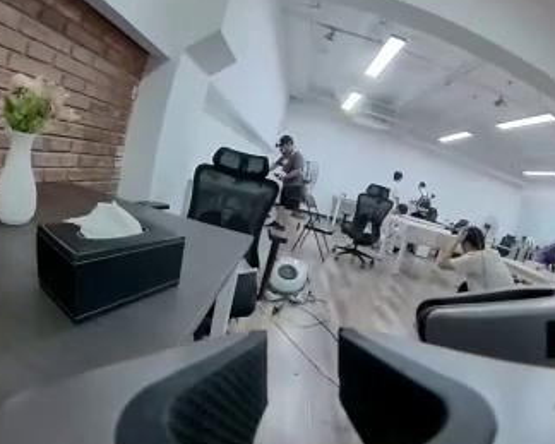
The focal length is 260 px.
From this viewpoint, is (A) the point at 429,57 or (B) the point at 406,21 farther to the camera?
(A) the point at 429,57

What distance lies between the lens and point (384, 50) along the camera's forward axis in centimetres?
266.9

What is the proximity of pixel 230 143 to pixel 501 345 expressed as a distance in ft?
10.727

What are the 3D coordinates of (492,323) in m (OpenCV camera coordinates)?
(0.100, 0.050, 0.094)

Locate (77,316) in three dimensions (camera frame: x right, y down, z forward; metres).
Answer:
(-0.258, 0.122, 0.284)

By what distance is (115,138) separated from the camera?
1123 mm

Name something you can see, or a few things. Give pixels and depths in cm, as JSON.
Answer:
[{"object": "office chair", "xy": [223, 208], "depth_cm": 149.1}, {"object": "box", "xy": [110, 261], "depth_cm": 31.5}]

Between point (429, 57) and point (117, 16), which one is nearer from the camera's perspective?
point (117, 16)

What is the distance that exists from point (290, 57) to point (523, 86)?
3655 millimetres

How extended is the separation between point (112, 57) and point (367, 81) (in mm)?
4237

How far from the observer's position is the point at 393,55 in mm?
2761

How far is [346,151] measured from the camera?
4.613 m

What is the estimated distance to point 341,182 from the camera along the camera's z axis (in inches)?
184.23

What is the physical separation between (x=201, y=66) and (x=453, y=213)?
500.4 cm

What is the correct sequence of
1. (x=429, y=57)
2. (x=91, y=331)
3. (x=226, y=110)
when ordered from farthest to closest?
(x=429, y=57) > (x=226, y=110) > (x=91, y=331)

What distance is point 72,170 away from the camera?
3.008 feet

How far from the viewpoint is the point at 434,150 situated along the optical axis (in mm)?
4346

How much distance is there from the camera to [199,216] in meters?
1.464
